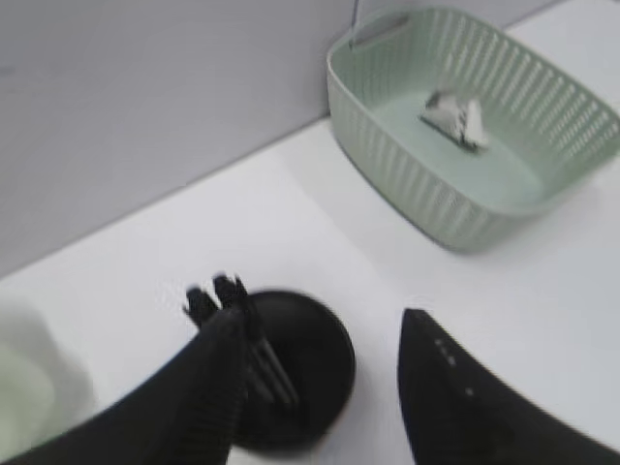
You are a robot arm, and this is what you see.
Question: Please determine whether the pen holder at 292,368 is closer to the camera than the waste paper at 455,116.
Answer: yes

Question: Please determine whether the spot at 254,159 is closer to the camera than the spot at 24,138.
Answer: no

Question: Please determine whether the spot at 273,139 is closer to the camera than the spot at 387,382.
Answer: no

